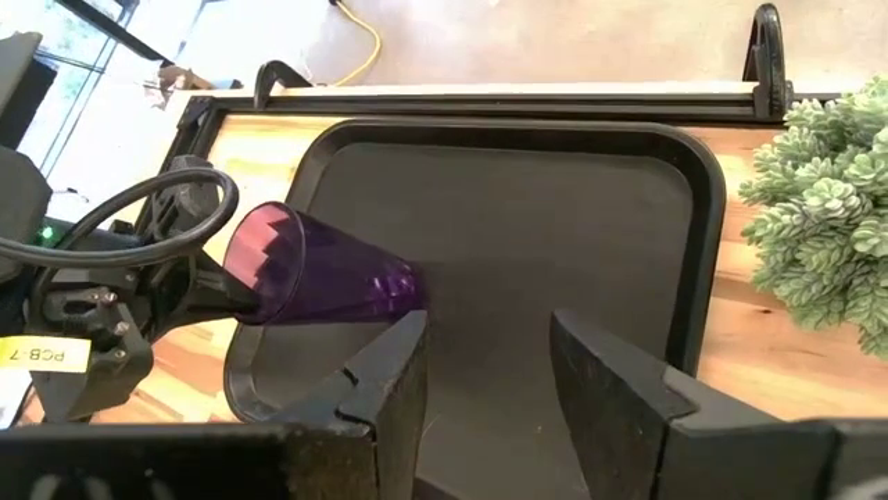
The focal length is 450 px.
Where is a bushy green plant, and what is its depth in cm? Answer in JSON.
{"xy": [819, 188], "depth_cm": 21.3}
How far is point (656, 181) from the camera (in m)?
0.378
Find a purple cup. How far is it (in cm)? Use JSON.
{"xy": [322, 278], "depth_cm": 33.9}
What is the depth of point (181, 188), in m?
0.257
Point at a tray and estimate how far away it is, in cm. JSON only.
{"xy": [547, 215], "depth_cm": 41.2}
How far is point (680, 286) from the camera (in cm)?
34.3
